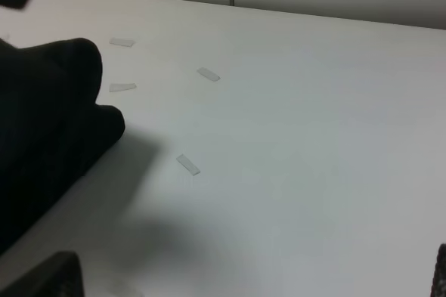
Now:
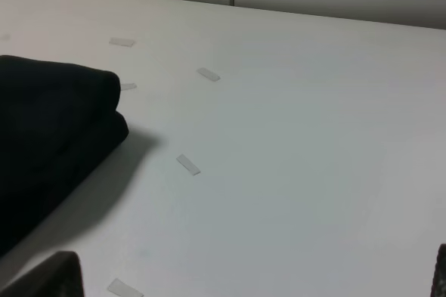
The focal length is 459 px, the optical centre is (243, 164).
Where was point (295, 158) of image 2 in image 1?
[296, 158]
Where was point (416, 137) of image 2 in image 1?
[415, 137]
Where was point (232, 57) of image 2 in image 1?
[232, 57]
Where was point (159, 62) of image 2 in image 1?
[159, 62]
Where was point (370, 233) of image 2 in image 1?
[370, 233]
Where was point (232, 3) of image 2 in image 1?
[232, 3]
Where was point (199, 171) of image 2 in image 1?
[199, 171]
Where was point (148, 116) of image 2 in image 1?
[148, 116]
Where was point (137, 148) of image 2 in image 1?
[138, 148]
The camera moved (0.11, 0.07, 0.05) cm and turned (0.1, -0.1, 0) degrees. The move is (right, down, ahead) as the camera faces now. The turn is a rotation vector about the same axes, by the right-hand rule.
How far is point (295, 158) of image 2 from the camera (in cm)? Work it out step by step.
Match in image 1: (296, 158)
Lens distortion: small
Corrected for the turn = (296, 158) rotated by (-0.1, 0.1, 0) degrees = (297, 159)
Parallax in x = 297 − 295 = 2 px, too small to triangulate
Depth ≈ 49.0 cm
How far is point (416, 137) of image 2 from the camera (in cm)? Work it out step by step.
Match in image 1: (415, 137)
Lens distortion: small
Corrected for the turn = (415, 137) rotated by (-0.1, 0.1, 0) degrees = (416, 138)
Parallax in y = 138 − 137 = 1 px, too small to triangulate
Depth ≈ 51.7 cm
